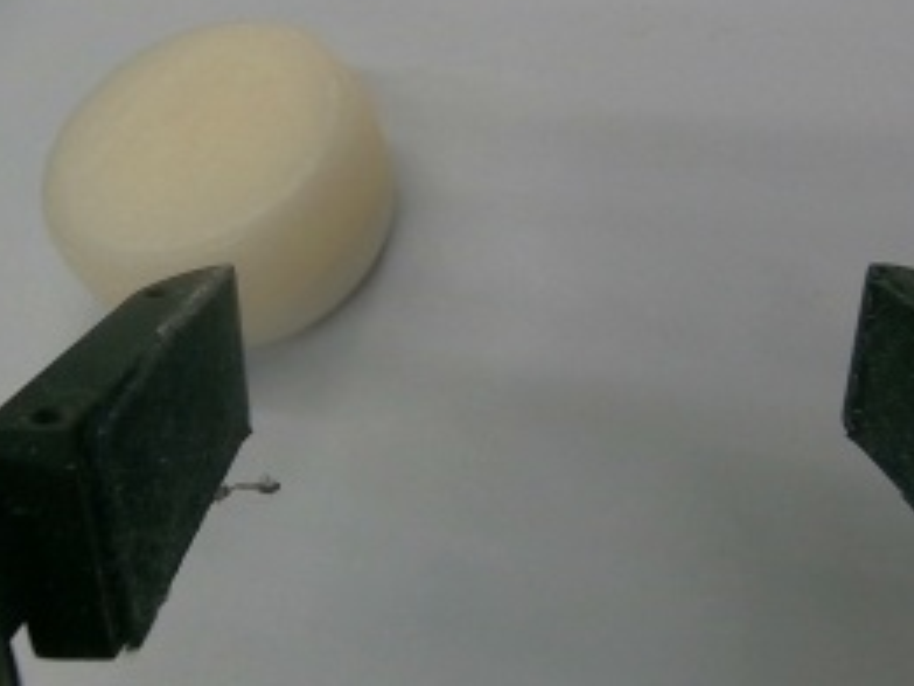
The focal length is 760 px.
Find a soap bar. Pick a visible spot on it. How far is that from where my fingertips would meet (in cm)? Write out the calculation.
Where the fingertips would meet: pixel (545, 309), depth: about 11.2 cm
Soap bar: pixel (222, 201), depth: about 13.4 cm
Forward = object depth - fingertip depth = 13.4 - 11.2 = 2.2 cm
Right of the fingertips: about -5.5 cm
Down from the fingertips: about -1.8 cm
Distance = sqrt(forward^2 + right^2 + down^2) = sqrt(2.2^2 + (-5.5)^2 + (-1.8)^2) = 6.2 cm
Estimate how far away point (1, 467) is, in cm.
6.3
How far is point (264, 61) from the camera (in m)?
0.15
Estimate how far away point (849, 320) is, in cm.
13.8
